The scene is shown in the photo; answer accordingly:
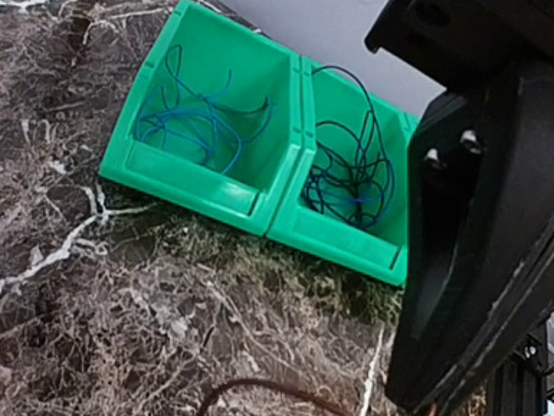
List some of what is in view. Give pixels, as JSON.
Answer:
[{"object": "dark cable", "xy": [351, 159]}, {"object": "blue cable", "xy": [203, 115]}]

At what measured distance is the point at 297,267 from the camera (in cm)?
37.6

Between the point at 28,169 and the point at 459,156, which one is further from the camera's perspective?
the point at 28,169

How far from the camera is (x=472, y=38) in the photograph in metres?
0.09

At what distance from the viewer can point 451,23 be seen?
9.3 centimetres

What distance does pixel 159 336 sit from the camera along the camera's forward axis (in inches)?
10.98

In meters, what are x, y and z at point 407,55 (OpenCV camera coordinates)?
(0.036, -0.042, 0.129)

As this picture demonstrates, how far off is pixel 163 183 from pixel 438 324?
0.24 metres

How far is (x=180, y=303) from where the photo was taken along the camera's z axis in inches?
11.92

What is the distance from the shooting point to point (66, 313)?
0.846ft

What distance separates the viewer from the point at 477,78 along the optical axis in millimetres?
110

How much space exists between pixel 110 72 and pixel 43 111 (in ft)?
0.29

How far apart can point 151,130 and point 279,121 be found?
10.2 cm

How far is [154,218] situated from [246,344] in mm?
107

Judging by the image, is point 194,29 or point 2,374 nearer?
point 2,374

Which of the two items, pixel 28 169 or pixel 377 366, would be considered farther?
pixel 377 366

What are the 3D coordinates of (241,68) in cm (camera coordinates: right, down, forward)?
(-3.3, -12.4, 42.8)

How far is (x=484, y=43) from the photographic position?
0.09m
